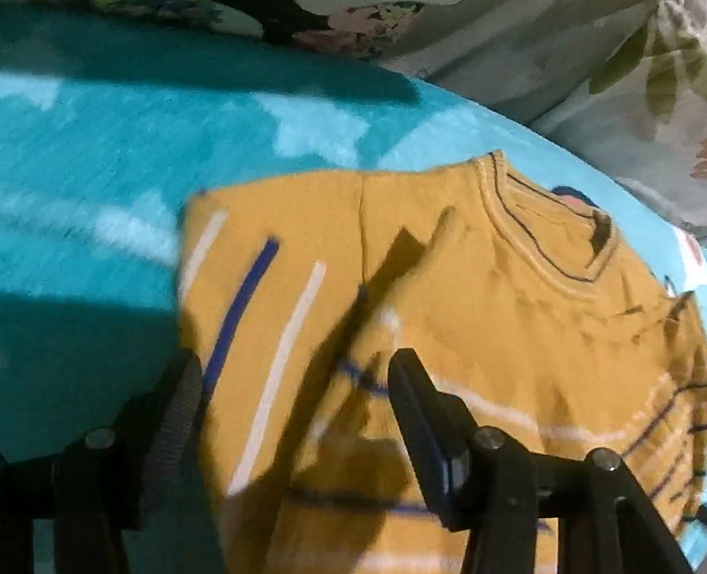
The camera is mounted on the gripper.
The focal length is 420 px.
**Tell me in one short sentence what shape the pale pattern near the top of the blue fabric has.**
The pale pattern is shaped like stars.

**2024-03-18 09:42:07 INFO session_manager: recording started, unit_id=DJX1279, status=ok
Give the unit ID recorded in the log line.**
DJX1279

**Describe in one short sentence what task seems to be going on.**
A robot seems to be handling a yellow striped top, perhaps to fold it.

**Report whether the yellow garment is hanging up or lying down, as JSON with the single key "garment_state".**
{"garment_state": "lying down"}

**How long would a straight line from the spot at (x=3, y=209) to the yellow sweater near (x=470, y=336) be?**
201 mm

